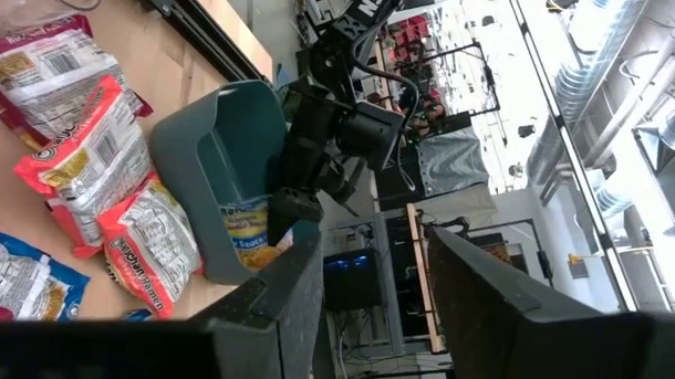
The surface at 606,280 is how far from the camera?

348.7 cm

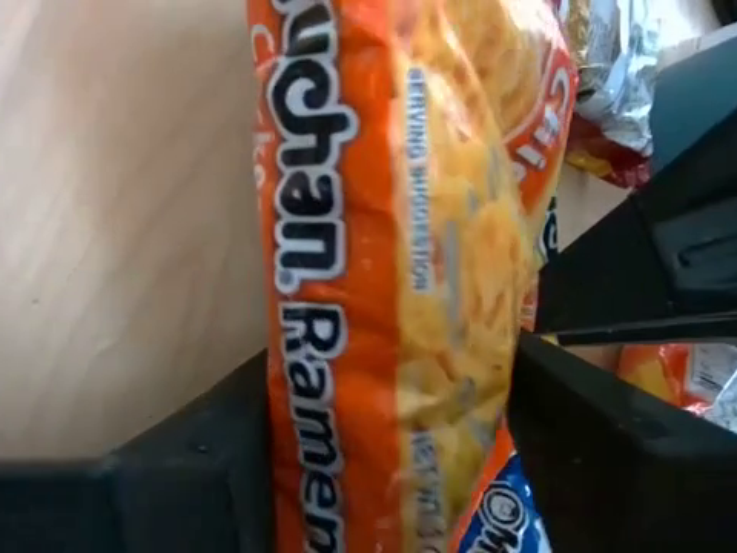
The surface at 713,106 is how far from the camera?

22.3 cm

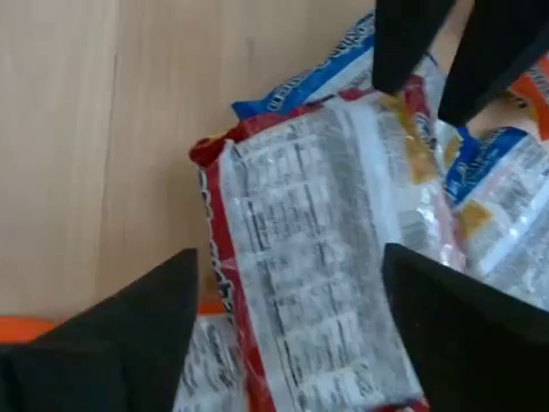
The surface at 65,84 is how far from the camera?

14.1 cm

